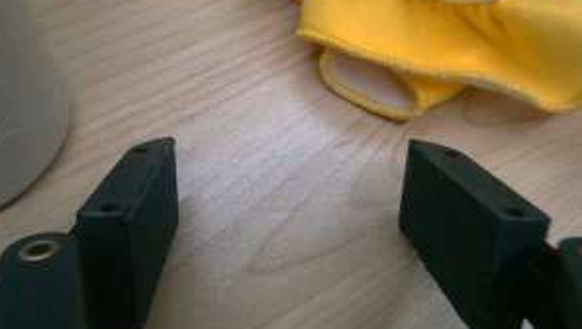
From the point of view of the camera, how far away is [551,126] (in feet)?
0.43

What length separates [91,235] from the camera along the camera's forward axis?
63 millimetres

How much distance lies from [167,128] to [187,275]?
4.2 centimetres

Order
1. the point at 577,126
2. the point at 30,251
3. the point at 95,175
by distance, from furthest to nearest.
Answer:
the point at 577,126 → the point at 95,175 → the point at 30,251

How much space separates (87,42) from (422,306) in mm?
124

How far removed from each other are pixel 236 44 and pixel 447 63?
0.208 ft

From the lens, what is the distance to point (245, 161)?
0.12 meters

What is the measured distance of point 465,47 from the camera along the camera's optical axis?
12.5 centimetres

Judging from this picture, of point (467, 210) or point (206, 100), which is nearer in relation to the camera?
point (467, 210)

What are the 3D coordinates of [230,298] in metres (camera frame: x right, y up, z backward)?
(-0.014, -0.031, -0.099)

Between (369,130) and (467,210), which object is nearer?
(467,210)

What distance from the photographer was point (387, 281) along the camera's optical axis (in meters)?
0.10

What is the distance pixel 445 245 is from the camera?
81 millimetres

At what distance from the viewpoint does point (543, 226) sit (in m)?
0.07

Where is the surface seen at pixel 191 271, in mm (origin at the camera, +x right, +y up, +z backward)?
(-24, -26, -101)

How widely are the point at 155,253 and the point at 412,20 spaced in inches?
3.69

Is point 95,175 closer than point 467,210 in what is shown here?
No

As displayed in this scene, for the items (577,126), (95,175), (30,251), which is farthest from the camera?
(577,126)

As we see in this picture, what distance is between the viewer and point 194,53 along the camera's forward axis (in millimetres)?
132

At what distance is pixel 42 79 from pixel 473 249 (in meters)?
0.10

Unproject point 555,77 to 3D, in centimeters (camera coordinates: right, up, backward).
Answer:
(6.7, 2.2, -11.4)

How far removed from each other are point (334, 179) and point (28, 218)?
0.263 feet

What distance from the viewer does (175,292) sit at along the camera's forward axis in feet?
0.32
